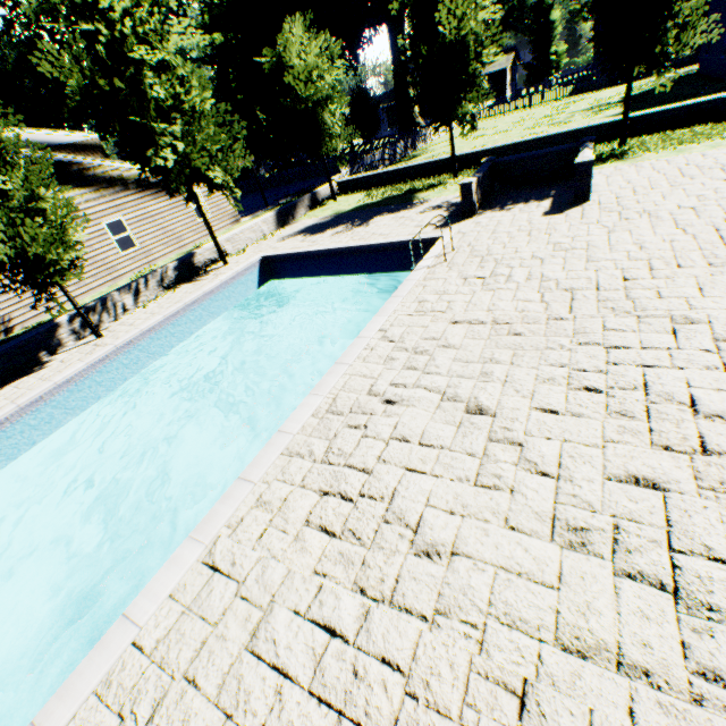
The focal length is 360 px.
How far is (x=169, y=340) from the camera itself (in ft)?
37.8

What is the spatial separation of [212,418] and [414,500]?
24.5 ft

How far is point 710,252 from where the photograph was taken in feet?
20.7

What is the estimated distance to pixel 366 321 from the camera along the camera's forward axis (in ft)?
43.4

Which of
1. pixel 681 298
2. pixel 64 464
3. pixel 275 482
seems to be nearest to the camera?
pixel 275 482

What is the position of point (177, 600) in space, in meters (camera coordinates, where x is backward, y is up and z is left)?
(-3.57, -2.34, 1.83)

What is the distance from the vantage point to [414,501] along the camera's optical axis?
3.79 m

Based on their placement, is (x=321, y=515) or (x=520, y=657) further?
(x=321, y=515)

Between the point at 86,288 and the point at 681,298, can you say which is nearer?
the point at 681,298

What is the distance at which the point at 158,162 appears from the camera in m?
10.8

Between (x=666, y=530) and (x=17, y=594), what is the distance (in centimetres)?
925

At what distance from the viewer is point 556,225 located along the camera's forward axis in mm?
9203

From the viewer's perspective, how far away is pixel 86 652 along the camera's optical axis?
504 centimetres

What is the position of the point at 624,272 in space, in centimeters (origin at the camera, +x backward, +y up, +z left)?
(-648, 161, -467)

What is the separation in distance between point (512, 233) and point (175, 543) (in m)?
10.3

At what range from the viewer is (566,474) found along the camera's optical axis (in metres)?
3.61

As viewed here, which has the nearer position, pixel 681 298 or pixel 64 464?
pixel 681 298

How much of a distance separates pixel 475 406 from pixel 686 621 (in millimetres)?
2624

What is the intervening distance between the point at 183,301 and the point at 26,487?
250 inches

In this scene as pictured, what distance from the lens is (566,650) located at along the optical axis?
2541mm

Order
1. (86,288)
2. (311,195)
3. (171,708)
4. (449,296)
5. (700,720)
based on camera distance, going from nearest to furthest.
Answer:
1. (700,720)
2. (171,708)
3. (449,296)
4. (86,288)
5. (311,195)

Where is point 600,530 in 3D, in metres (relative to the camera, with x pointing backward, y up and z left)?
(-3.12, -1.44, -2.04)

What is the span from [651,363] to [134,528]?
29.0ft
